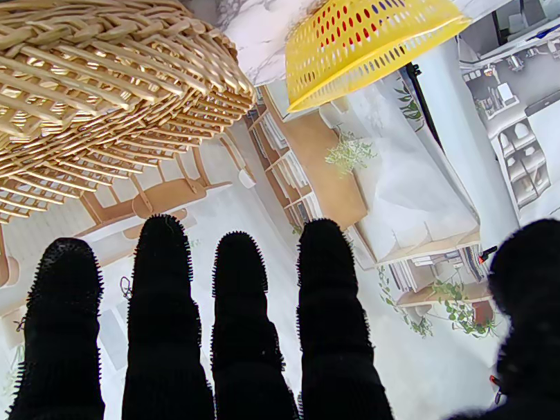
From the look of it, the spot at pixel [421, 14] is 33 centimeters from the camera.
From the look of it, the spot at pixel [552, 64] is 282 centimeters from the camera.
From the look of it, the spot at pixel [111, 278] is 62 centimeters from the camera.
